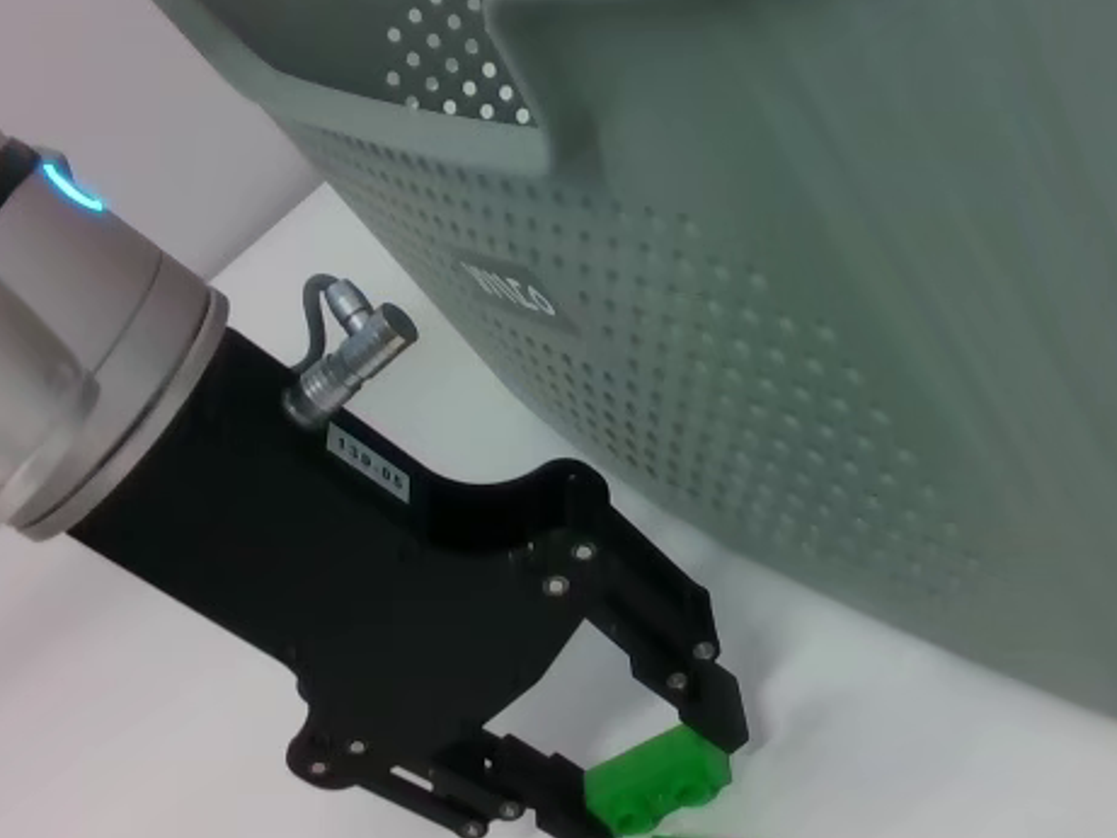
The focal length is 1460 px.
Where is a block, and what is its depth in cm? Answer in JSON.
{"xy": [672, 771], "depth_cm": 34.3}
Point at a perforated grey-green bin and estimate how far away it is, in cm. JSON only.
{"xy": [975, 219], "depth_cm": 20.1}
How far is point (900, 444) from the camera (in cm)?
25.5
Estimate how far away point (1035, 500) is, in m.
0.241
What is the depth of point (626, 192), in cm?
24.8
